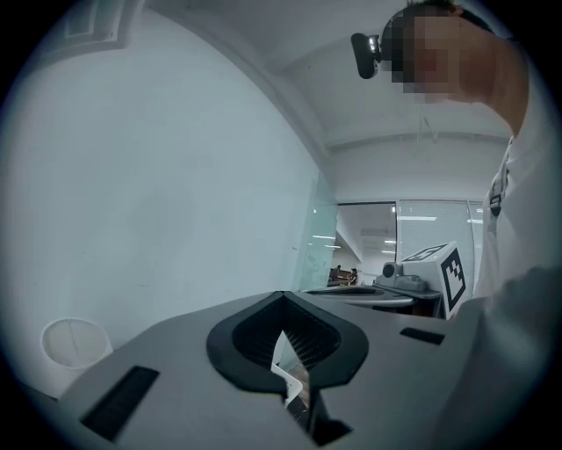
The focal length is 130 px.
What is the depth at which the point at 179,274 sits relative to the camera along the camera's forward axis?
1.675 feet

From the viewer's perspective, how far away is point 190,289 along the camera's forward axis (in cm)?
54.4

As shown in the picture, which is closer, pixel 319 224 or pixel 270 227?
pixel 270 227

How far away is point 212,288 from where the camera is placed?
0.639 metres

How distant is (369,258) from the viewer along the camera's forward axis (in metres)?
4.284

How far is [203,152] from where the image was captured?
22.35 inches

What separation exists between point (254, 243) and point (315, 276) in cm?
95.9

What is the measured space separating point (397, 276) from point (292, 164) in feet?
4.000

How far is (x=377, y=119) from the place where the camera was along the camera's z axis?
1437 mm

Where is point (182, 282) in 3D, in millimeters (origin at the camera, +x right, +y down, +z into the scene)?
(-476, 270, 518)

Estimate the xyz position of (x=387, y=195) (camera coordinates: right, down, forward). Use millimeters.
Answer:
(1492, -434, 1552)

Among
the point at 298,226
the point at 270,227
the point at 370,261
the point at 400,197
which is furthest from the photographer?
the point at 370,261

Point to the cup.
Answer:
(75, 341)

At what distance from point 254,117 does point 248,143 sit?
241 millimetres

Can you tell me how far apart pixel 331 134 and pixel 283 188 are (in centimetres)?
177.1

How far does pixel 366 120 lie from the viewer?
4.982 ft

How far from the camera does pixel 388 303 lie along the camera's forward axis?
8.7cm

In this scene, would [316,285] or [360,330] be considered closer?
[360,330]
